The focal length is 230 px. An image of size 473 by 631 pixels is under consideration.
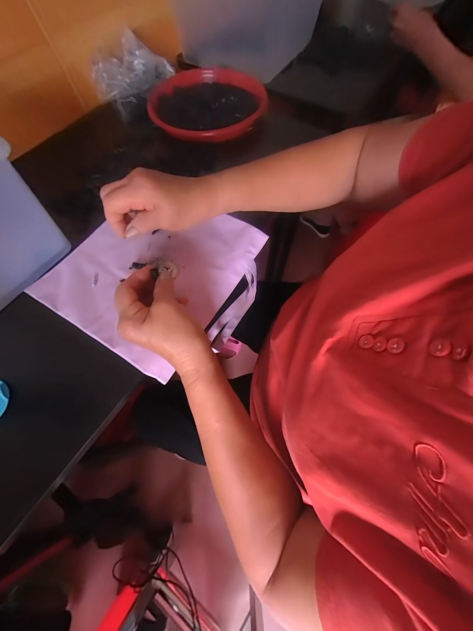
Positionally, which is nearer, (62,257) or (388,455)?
(388,455)

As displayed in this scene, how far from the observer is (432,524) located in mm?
117

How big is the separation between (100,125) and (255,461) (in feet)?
2.070

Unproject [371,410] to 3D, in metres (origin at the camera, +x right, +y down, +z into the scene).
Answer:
(0.096, 0.068, 0.163)

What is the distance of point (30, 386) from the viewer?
1.513 feet

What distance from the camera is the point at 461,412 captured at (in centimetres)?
12.6

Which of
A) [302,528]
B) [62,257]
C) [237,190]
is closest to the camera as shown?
[302,528]

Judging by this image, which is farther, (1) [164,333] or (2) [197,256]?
(2) [197,256]

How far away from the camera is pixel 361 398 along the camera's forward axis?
171 mm

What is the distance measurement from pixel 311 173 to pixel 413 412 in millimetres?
293

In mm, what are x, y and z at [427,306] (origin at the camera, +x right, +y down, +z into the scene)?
(142, -6, 169)

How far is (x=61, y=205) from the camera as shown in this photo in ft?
1.274

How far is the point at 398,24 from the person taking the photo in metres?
0.552

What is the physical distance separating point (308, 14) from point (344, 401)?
3.257 feet

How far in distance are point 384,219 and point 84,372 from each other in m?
0.632

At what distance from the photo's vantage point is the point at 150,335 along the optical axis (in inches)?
8.92

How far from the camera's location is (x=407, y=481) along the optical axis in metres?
0.133

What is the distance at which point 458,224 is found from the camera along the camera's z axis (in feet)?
0.571

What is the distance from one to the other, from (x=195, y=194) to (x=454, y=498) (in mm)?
310

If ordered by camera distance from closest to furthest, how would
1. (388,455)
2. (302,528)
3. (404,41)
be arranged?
1. (388,455)
2. (302,528)
3. (404,41)

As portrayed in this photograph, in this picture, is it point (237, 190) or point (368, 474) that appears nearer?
point (368, 474)

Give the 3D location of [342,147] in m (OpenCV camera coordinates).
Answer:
(0.136, -0.216, 0.292)

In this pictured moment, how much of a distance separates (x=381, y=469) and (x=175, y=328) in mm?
196
